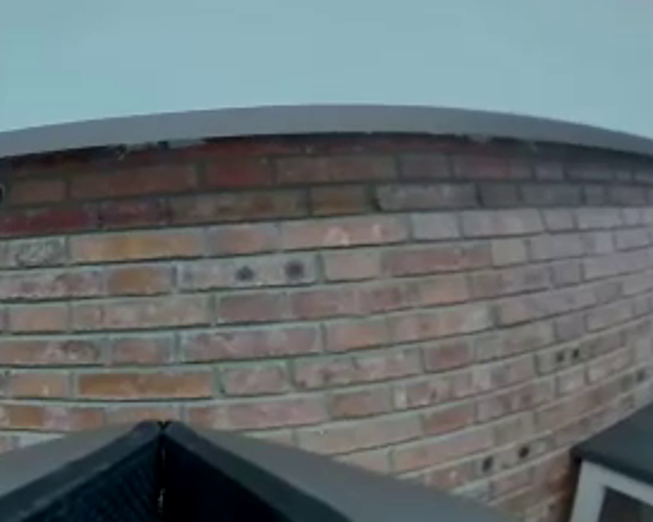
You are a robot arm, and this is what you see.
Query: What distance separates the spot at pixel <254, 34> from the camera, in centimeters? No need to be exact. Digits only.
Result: 50
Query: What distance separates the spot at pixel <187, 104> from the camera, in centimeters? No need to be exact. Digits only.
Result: 45
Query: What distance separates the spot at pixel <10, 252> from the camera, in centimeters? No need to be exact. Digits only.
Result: 44
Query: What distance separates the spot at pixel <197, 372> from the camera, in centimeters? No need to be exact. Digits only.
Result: 54
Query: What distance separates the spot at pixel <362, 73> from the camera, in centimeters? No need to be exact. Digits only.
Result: 55
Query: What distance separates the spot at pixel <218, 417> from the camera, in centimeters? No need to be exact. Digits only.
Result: 55
